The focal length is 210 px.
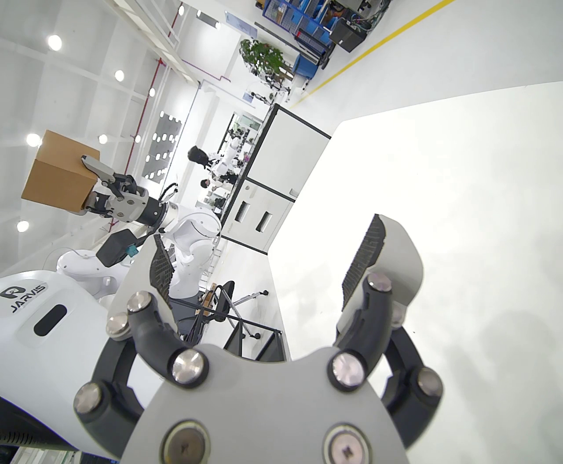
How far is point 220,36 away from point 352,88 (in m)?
4.333

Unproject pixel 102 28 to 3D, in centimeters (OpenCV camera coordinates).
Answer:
(-288.1, -323.1, 318.5)

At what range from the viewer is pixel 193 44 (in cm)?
487.9

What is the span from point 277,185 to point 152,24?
4.668m

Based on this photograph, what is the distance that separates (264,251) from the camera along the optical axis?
121.6 centimetres

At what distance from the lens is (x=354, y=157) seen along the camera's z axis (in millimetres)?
571

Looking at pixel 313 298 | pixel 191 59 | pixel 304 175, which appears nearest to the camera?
pixel 313 298

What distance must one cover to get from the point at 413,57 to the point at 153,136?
5.804 metres

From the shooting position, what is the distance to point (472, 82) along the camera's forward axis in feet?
3.293

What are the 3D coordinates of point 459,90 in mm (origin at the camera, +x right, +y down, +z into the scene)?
(1004, -709, 1055)

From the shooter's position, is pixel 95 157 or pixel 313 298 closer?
pixel 95 157

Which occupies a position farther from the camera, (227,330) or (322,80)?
(322,80)

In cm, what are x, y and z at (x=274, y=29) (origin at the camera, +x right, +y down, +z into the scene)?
(-1.1, -338.5, 355.3)

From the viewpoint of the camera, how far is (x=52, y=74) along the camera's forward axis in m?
2.771

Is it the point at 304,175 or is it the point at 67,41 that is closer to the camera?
the point at 304,175

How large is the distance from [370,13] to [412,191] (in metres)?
3.612

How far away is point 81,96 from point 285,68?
372.8 centimetres

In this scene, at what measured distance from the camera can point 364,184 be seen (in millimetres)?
481

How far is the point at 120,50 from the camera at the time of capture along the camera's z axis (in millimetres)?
3718

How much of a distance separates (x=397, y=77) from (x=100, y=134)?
5305 mm

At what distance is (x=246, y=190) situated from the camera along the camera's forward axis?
106.8cm

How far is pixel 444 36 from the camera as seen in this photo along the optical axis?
132.3 cm

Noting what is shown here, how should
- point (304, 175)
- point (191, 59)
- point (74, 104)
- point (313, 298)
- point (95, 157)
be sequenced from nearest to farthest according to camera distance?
1. point (95, 157)
2. point (313, 298)
3. point (304, 175)
4. point (74, 104)
5. point (191, 59)
